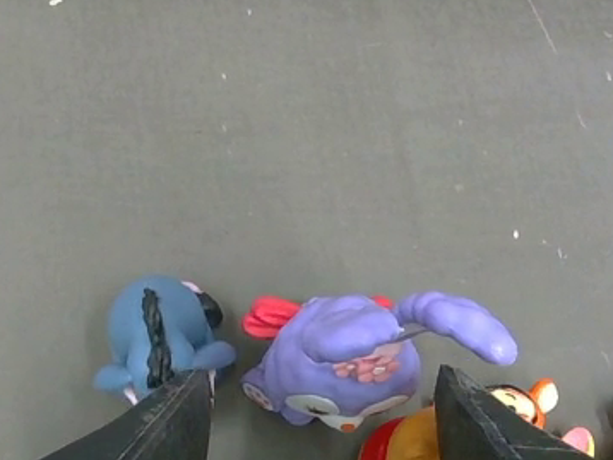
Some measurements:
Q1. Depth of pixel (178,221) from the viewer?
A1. 0.202 m.

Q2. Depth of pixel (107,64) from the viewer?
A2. 0.219 m.

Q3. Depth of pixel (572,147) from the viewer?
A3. 0.235 m.

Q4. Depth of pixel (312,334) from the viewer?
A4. 0.134 m.

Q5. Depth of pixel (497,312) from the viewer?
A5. 0.206 m.

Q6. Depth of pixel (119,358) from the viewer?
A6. 0.160 m.

